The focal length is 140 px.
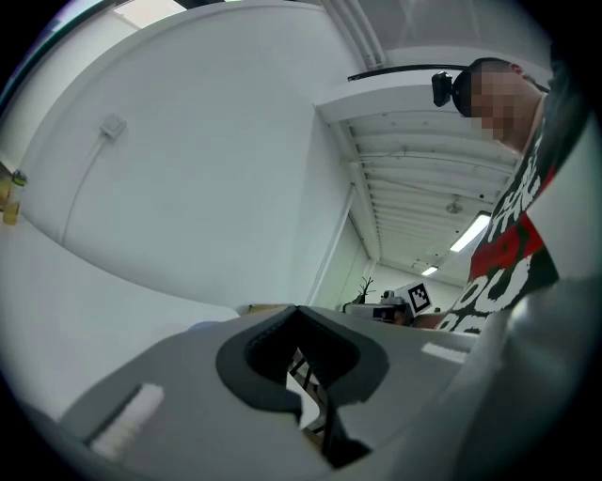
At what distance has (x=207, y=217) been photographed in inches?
24.62

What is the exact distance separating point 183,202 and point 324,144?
1.29 m

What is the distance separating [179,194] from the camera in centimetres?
50.3

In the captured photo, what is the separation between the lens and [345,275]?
10.069ft

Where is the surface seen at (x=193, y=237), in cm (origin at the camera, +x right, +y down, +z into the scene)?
(-50.4, -0.7, 59.0)

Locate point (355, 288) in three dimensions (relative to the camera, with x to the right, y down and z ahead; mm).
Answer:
(1709, 1529, 4004)

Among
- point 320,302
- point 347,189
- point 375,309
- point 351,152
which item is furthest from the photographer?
point 320,302

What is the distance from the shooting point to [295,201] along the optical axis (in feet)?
3.62

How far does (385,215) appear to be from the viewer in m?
2.59

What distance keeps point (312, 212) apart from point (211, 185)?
90.0 cm

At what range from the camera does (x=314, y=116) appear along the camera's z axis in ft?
3.42

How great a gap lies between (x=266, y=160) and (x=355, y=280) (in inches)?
153.92

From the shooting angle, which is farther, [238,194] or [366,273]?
[366,273]

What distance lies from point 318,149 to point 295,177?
0.43 m

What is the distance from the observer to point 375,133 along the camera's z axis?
1235mm

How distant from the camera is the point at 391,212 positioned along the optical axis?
2403mm

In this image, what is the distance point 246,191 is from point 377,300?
16.749 feet

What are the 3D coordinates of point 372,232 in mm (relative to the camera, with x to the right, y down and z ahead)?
(1667, -139, 3015)

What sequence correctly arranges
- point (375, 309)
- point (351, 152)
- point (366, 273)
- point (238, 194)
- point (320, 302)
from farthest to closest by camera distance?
point (366, 273) → point (320, 302) → point (351, 152) → point (238, 194) → point (375, 309)

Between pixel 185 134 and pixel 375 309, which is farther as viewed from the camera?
pixel 185 134

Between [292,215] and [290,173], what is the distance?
32.1 centimetres

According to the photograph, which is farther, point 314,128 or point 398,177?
point 398,177

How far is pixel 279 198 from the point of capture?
0.97 m
